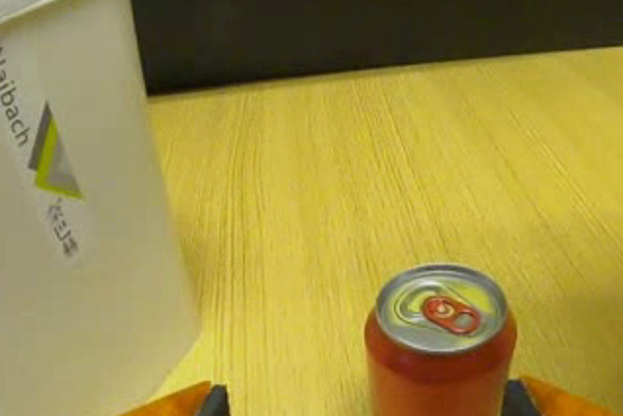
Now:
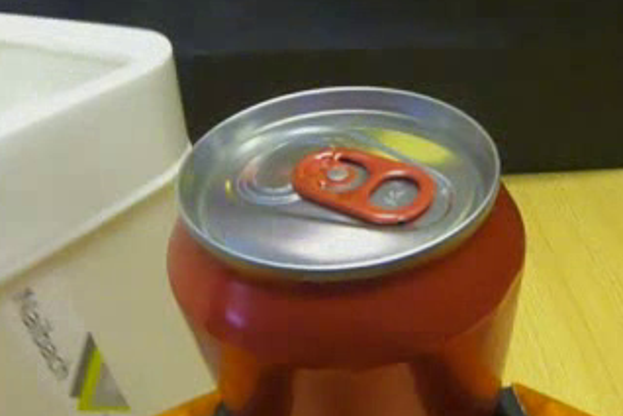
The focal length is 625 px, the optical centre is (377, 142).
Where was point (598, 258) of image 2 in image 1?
[527, 126]
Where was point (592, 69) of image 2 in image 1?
out of view
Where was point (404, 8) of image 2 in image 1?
out of view
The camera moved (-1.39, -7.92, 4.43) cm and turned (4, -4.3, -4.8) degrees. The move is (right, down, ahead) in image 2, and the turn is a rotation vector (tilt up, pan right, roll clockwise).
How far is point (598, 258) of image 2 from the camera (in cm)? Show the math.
Match in image 1: (527, 126)
Lens distortion: too large to triangulate
Depth by eye ≈ 50.4 cm
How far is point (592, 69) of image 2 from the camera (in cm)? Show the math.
Match in image 1: out of view, so can't triangulate
Depth by eye ≈ 55.0 cm
